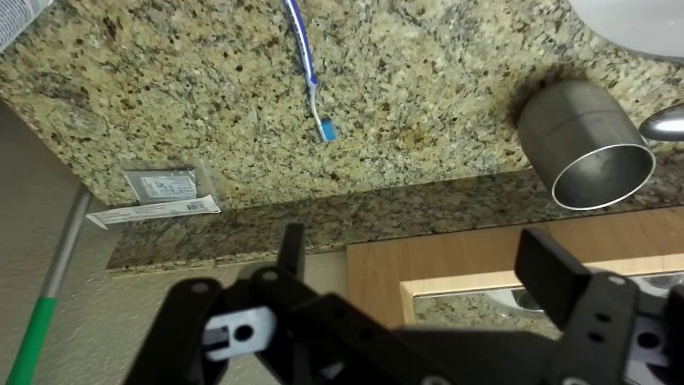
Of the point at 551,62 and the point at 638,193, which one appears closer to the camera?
the point at 551,62

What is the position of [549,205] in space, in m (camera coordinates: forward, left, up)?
(0.431, -0.228, -0.012)

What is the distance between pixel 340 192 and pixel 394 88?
16.4cm

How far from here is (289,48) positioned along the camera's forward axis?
0.36 metres

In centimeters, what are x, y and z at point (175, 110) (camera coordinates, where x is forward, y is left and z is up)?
(41.0, 17.4, 8.7)

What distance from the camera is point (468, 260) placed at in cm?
40.6

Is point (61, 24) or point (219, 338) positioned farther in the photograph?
point (61, 24)

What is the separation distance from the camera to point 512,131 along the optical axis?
43.3 cm

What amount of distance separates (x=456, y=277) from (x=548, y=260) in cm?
26.9

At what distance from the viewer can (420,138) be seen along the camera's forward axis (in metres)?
0.44

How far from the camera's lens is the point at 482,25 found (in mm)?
344

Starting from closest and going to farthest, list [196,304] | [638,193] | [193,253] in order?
[196,304] < [638,193] < [193,253]

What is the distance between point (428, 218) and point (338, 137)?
140 mm

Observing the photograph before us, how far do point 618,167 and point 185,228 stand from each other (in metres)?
0.50

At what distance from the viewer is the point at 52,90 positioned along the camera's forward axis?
1.280ft

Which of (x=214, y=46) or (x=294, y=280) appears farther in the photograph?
(x=214, y=46)

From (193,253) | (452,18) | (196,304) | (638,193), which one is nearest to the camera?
(196,304)

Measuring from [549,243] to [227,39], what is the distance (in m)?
0.32

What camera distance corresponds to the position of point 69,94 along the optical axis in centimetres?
39.4

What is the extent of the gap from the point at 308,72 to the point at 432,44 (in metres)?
0.12

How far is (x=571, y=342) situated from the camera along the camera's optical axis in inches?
3.21

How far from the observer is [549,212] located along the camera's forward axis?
425 millimetres

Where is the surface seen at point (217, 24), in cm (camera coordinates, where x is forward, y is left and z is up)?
(34.1, 10.8, 14.7)
